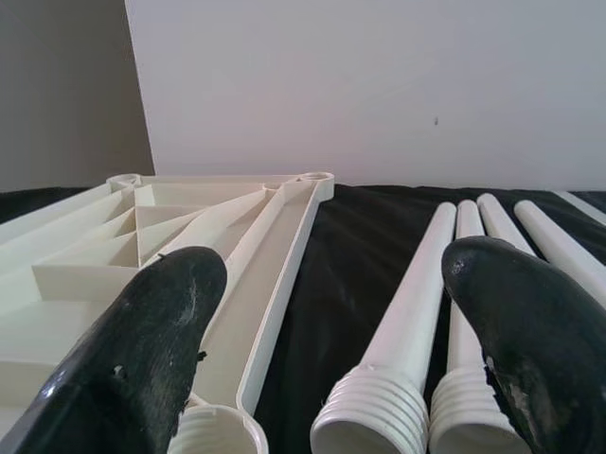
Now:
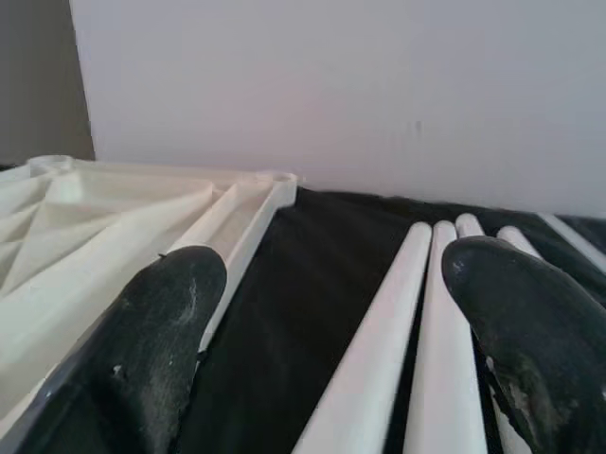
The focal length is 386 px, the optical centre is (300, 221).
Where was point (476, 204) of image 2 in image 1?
[494, 187]
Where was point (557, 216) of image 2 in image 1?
[568, 191]
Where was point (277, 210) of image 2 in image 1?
[321, 203]
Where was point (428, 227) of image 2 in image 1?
[452, 206]
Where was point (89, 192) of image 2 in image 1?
[161, 198]
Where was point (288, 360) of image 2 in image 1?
[355, 298]
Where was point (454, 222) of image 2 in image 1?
[475, 201]
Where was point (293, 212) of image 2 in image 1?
[334, 204]
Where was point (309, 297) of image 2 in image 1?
[361, 260]
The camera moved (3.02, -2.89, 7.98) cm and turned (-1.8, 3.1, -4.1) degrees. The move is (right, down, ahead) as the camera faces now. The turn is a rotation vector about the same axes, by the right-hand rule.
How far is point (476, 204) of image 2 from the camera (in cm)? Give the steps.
Same point in image 1: (494, 187)
Lens distortion: small
Without the rotation = (494, 187) rotated by (1.8, -3.1, 4.1) degrees = (471, 189)
Parallax in y = 189 - 204 = -15 px
Pixels from centre = 189 - 221 = -32 px
Depth = (focal length · move down - pixels from centre · move ahead) / parallax = (386 · (-2.89) - (-32) · 7.98) / (-15) = (-1115.54 - (-255.36)) / (-15) = -860.18 / (-15) = 57.3 cm
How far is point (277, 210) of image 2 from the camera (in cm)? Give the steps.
Same point in image 1: (321, 203)
Lens distortion: small
Without the rotation = (321, 203) rotated by (1.8, -3.1, 4.1) degrees = (302, 192)
Parallax in x = 302 - 277 = 25 px
Pixels from centre = 302 - 300 = 2 px
Depth = (focal length · move right - pixels from centre · move ahead) / parallax = (386 · 3.02 - 2 · 7.98) / 25 = (1165.72 - 15.96) / 25 = 1149.76 / 25 = 46.0 cm
